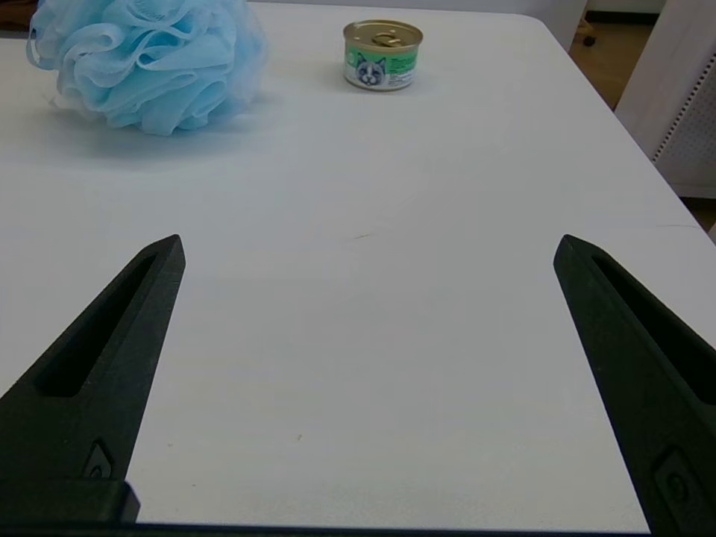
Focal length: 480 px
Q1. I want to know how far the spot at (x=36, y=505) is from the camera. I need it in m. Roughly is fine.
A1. I'd say 0.06 m.

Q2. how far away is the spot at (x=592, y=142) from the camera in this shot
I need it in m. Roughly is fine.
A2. The depth is 0.44 m.

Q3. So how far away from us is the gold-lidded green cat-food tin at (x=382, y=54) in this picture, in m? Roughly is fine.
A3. 0.45 m, roughly.

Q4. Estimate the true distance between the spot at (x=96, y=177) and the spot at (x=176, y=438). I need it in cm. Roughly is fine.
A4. Just about 23 cm.

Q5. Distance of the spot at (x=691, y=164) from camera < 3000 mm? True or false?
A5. True

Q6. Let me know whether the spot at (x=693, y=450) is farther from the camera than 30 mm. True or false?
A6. True

